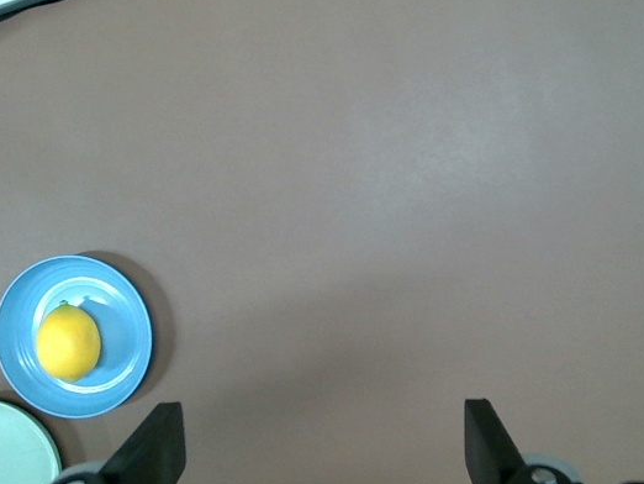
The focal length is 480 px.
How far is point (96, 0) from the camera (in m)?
0.577
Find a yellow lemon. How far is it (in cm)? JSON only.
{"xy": [68, 342], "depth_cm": 53.2}
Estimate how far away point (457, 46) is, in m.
0.549
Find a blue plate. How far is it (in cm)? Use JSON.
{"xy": [122, 364], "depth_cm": 58.0}
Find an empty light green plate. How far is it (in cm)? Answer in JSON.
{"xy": [3, 456], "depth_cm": 59.6}
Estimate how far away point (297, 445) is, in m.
0.580
